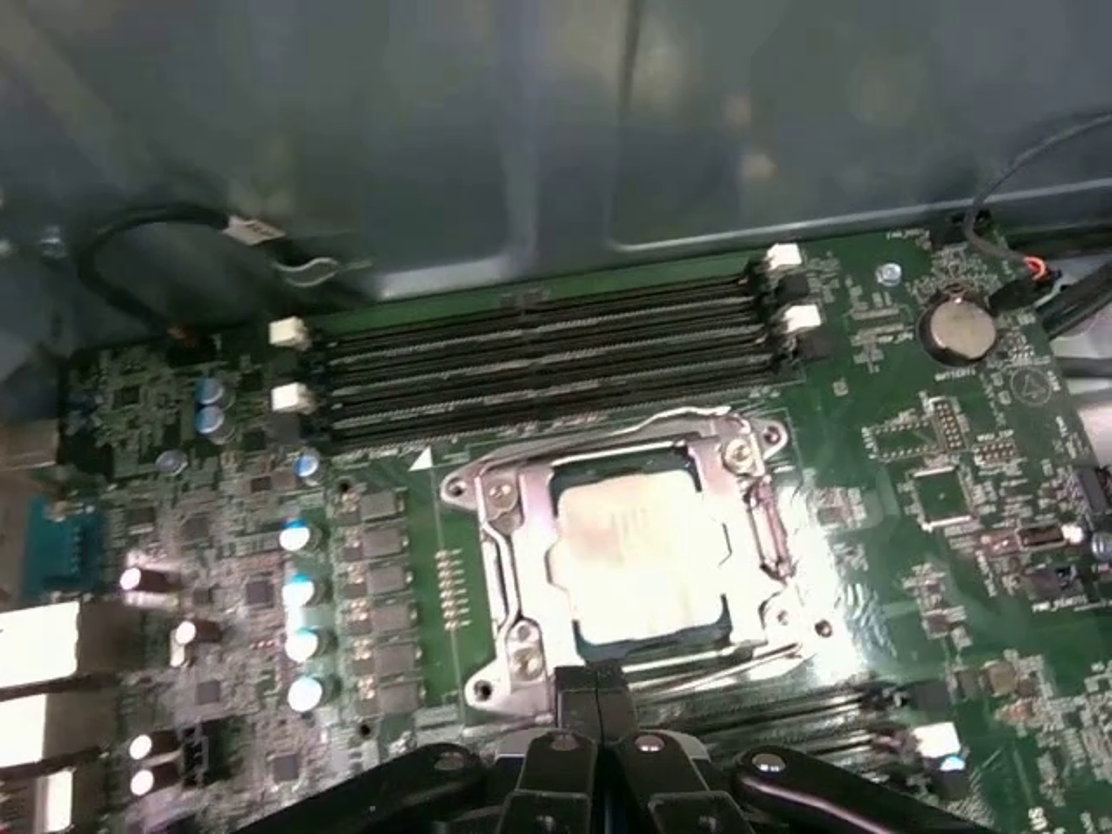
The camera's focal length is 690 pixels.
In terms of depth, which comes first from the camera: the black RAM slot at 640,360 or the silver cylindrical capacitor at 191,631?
silver cylindrical capacitor

